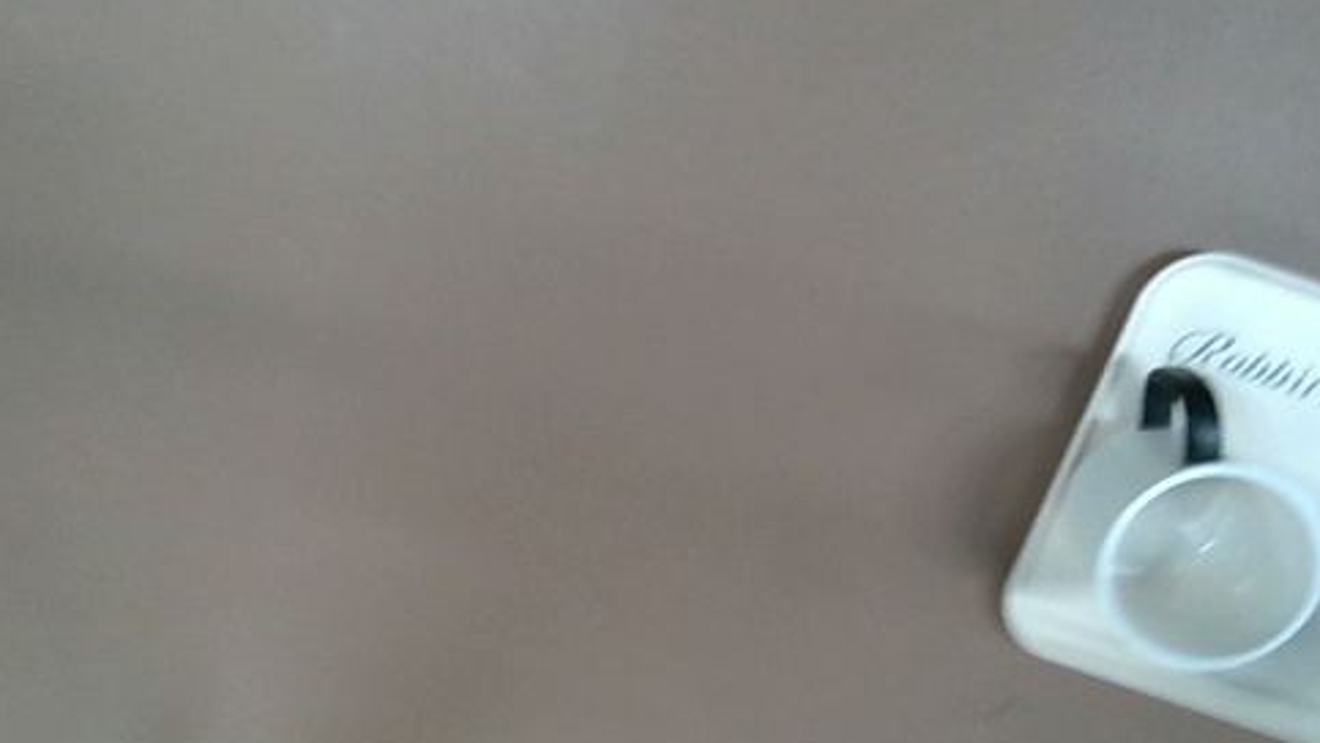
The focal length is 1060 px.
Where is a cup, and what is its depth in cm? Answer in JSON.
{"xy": [1212, 547], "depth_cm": 54.2}
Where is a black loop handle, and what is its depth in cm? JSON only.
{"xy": [1171, 386], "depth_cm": 47.7}
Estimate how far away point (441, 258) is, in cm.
54.7
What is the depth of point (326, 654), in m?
0.617
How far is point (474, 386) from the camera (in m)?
0.564
